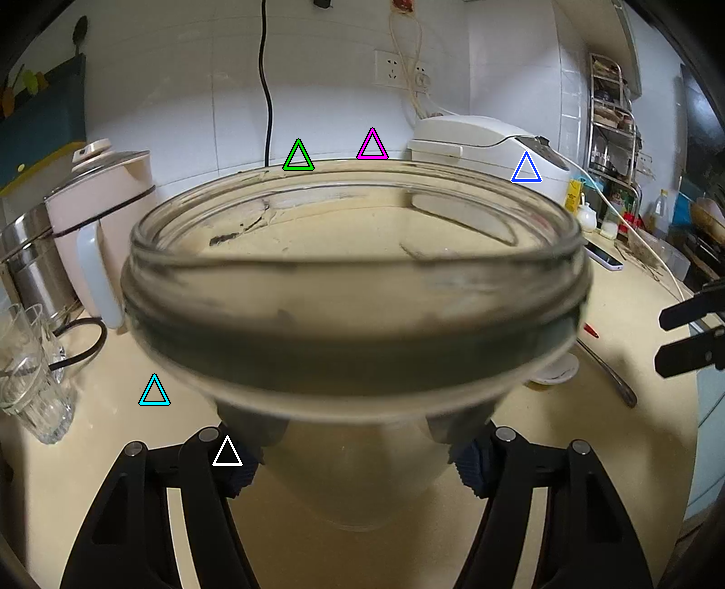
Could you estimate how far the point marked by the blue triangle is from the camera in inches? 13.3 inches
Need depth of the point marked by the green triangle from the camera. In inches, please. 18.0 inches
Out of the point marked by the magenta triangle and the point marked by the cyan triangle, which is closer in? the point marked by the cyan triangle
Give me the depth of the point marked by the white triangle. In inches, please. 2.9 inches
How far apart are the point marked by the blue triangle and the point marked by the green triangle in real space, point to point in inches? 15.7 inches
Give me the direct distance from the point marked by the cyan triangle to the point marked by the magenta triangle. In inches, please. 22.8 inches
